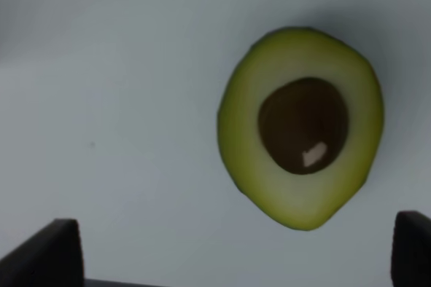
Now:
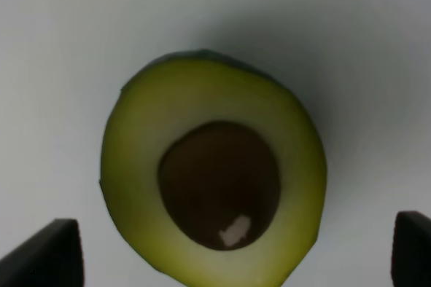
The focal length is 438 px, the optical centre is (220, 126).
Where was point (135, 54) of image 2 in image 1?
[236, 34]
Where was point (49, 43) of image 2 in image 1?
[171, 20]
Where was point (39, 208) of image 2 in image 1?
[135, 151]
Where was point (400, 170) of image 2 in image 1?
out of view
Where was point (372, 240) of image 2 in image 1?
[405, 204]
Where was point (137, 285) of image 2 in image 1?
[203, 225]
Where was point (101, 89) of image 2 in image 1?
[204, 60]
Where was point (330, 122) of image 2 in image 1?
[383, 102]
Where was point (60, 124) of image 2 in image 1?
[167, 84]
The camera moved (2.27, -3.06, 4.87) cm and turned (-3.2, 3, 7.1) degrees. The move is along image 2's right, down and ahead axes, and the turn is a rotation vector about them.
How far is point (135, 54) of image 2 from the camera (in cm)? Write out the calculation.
Match in image 1: (236, 34)
Lens distortion: small
Without the rotation = (236, 34) rotated by (3.2, -3, -7.1) degrees = (200, 8)
Disparity in x = 200 - 135 = 65 px
Pixels from centre = 200 - 220 = -20 px
Depth = (focal length * move right - pixels from centre * move ahead) / disparity = (438 * 2.27 - (-20) * 4.87) / 65 = (994.26 - (-97.4)) / 65 = 1091.66 / 65 = 16.8 cm
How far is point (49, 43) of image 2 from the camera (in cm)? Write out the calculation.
Match in image 1: (171, 20)
Lens distortion: small
Without the rotation = (171, 20) rotated by (3.2, -3, -7.1) degrees = (132, 1)
Disparity in x = 132 - 49 = 83 px
Pixels from centre = 132 - 220 = -88 px
Depth = (focal length * move right - pixels from centre * move ahead) / disparity = (438 * 2.27 - (-88) * 4.87) / 83 = (994.26 - (-428.56)) / 83 = 1422.82 / 83 = 17.1 cm
